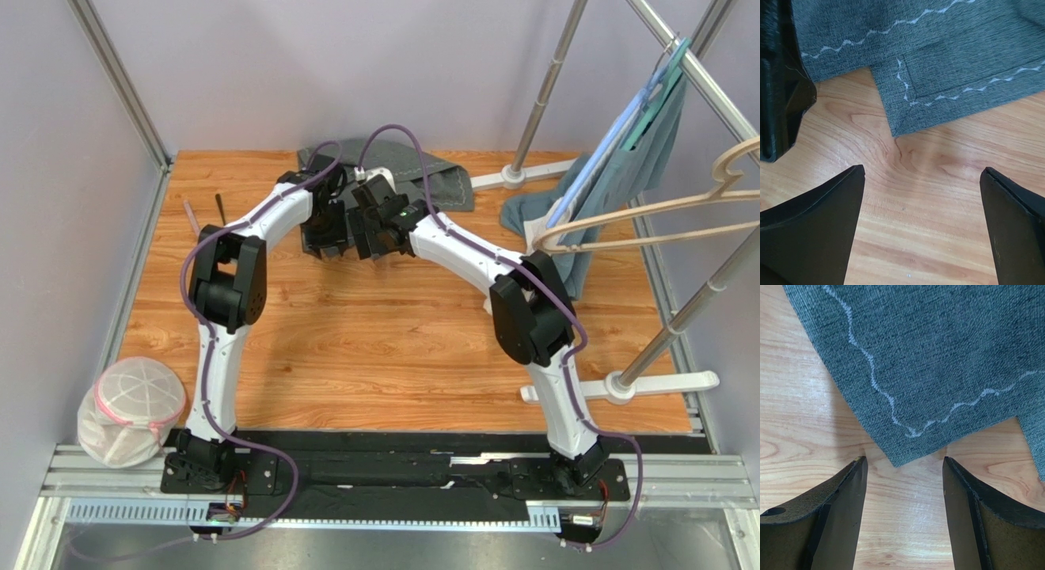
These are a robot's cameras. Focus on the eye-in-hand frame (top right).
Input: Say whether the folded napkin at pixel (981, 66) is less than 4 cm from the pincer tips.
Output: No
